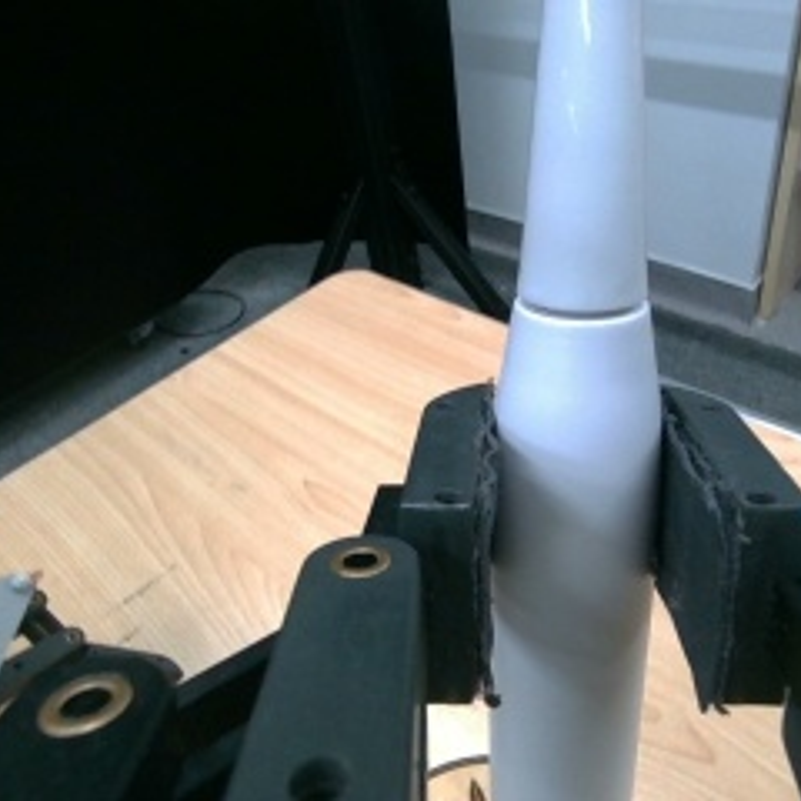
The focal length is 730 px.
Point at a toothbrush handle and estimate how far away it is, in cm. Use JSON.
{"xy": [572, 502], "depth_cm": 8.9}
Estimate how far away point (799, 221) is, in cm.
139.6
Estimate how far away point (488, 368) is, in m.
0.478
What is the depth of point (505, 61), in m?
1.502
